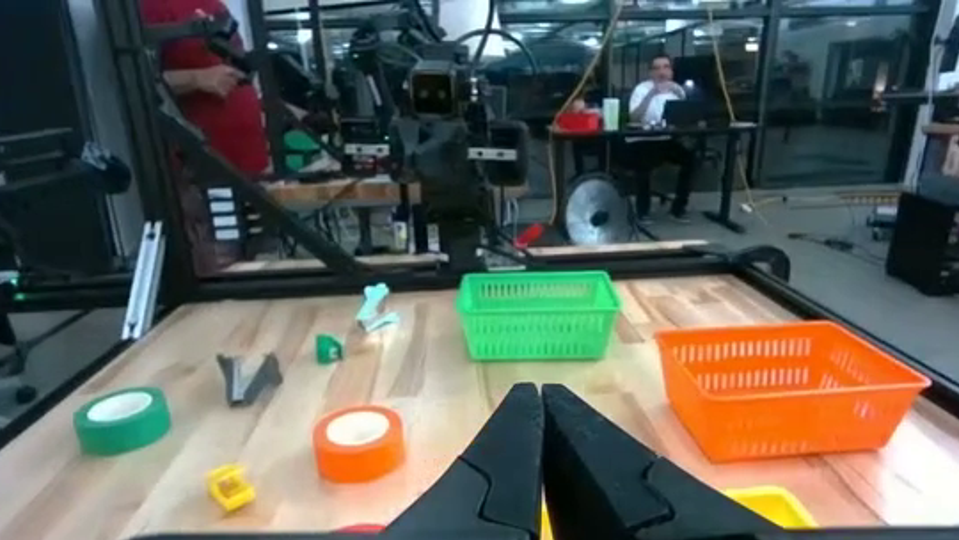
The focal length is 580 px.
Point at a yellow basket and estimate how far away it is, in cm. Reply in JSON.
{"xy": [769, 500], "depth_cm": 26.9}
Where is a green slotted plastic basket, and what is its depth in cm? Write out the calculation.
Position in the image: (537, 317)
Opposite edges: (460, 316), (615, 316)
Size in the image = 615 - 460 = 155 px
Actual size ≈ 13.9 cm
Depth = focal length · actual size / size in the image = 580 · 13.9 / 155 = 52.0 cm
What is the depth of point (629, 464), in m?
0.073
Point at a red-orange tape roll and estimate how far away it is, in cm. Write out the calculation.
Position in the image: (359, 434)
Opposite edges: (315, 449), (403, 438)
Size in the image = √((403 - 315)² + (449 - 438)²) = 89 px
Actual size ≈ 5.8 cm
Depth = focal length · actual size / size in the image = 580 · 5.8 / 89 = 37.8 cm
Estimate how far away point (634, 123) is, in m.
3.812
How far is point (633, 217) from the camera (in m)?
3.695
